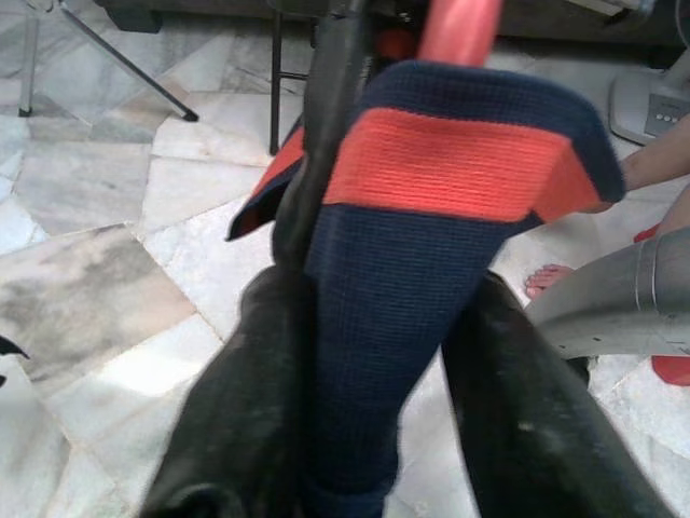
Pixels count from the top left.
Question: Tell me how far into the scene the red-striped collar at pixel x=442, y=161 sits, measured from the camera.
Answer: 6.3 centimetres.

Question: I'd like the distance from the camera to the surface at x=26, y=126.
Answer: 106.7 centimetres.

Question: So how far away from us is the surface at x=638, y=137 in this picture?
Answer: 108.5 centimetres.

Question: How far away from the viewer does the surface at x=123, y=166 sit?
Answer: 101.6 centimetres.

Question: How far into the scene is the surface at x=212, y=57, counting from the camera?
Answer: 119.9 centimetres.

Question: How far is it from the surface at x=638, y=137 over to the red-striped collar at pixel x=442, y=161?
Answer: 128.0 centimetres.

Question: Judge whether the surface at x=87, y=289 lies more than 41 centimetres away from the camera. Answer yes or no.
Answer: Yes.

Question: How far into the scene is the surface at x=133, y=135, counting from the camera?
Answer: 105.9 centimetres.

